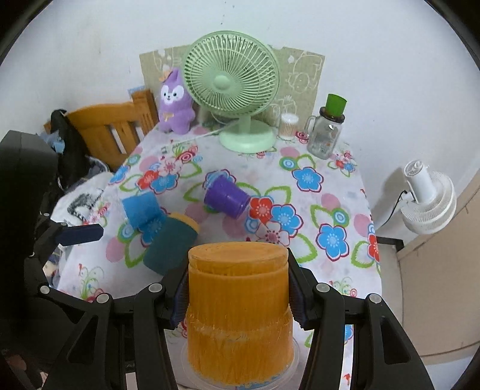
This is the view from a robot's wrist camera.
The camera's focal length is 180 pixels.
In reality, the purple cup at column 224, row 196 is 8 centimetres wide.
